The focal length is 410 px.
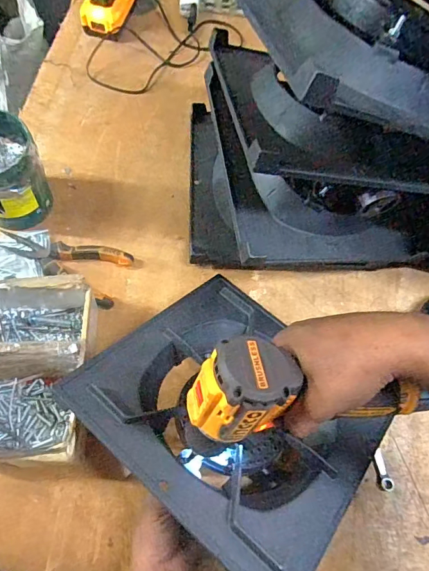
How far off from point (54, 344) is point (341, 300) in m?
0.420

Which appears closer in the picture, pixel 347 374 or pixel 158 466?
pixel 347 374

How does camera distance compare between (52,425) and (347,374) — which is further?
(52,425)

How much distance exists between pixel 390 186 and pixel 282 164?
0.129m

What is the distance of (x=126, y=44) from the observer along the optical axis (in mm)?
804

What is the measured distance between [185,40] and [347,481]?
808mm

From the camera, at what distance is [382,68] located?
1.365ft

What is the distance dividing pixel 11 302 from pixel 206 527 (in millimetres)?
406

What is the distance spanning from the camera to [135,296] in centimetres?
60.3

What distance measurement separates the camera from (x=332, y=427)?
48.3 cm

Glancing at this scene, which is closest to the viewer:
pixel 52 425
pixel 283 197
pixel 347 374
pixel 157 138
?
pixel 347 374

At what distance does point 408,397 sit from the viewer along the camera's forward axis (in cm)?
32.5

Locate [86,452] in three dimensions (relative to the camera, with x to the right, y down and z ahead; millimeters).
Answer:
(-163, 214, 495)

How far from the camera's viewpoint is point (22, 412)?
0.503m

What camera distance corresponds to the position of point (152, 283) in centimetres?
61.6

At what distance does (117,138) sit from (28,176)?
0.703ft

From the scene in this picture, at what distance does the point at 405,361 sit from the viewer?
27.5 centimetres

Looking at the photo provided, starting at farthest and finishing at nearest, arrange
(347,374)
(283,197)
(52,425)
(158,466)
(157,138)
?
(157,138)
(283,197)
(52,425)
(158,466)
(347,374)

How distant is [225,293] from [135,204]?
0.228m

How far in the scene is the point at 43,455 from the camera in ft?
1.381

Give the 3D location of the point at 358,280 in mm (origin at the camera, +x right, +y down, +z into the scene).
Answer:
(221, -6, 658)

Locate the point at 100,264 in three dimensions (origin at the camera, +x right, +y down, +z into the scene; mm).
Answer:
(-172, -30, 612)

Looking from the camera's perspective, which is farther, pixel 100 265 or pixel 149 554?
pixel 100 265
